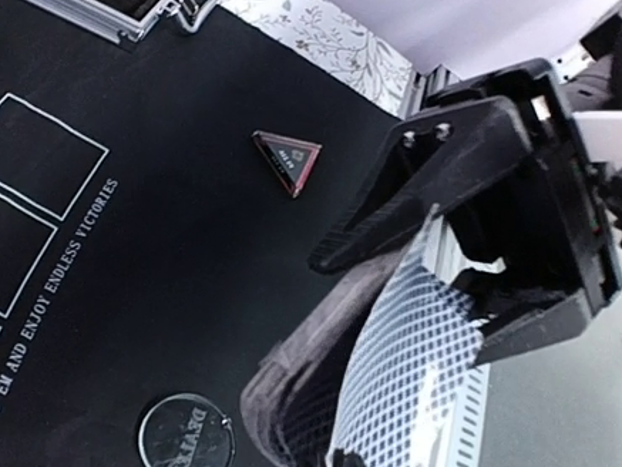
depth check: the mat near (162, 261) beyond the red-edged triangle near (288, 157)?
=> No
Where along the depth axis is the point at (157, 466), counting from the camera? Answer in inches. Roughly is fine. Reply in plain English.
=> Measured from the camera, the point at (157, 466) is 10 in away.
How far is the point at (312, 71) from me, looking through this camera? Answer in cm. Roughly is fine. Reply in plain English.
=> From the lens, the point at (312, 71) is about 52 cm away.
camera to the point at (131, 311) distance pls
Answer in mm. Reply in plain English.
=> The distance between the lens and the point at (131, 311) is 293 mm.
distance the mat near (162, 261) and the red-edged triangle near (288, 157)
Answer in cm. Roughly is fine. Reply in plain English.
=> In the real scene, the mat near (162, 261) and the red-edged triangle near (288, 157) are separated by 16 cm, point to point.
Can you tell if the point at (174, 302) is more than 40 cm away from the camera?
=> No
